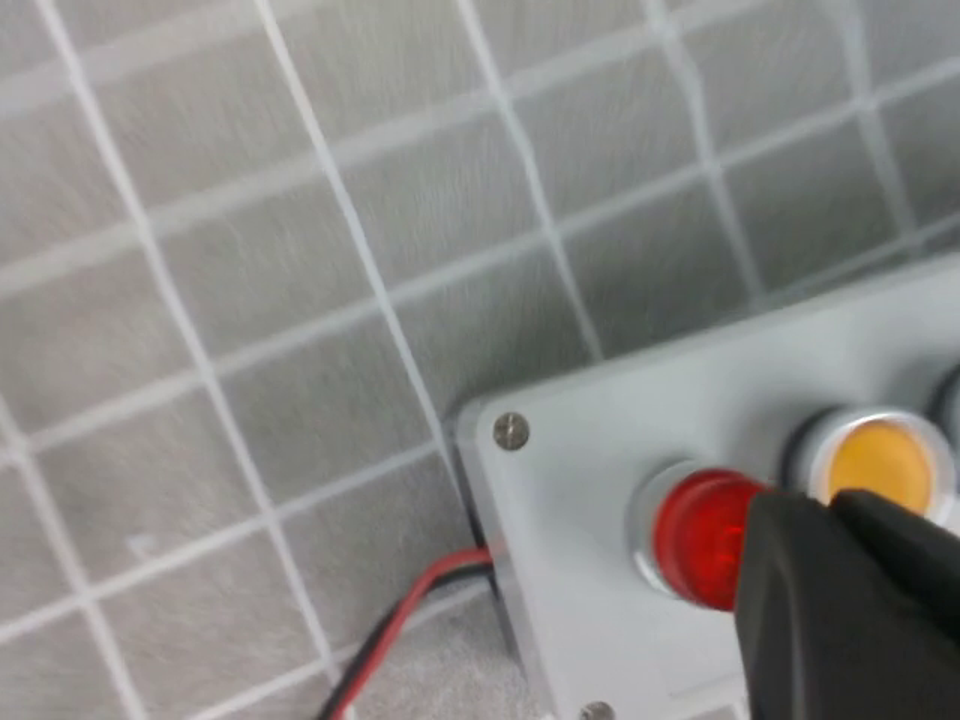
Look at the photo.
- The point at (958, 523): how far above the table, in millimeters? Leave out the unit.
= 68
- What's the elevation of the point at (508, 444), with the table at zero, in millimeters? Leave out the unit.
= 66
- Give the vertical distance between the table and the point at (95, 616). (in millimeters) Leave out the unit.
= 0
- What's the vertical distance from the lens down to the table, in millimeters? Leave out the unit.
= 237
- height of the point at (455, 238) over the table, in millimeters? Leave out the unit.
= 0
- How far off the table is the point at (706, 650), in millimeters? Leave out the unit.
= 67
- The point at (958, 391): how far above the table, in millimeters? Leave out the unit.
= 74
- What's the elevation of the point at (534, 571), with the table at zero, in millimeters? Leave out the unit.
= 66
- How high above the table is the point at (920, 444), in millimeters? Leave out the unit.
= 80
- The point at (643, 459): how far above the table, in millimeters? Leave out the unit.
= 68
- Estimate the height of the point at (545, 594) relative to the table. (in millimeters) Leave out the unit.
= 66
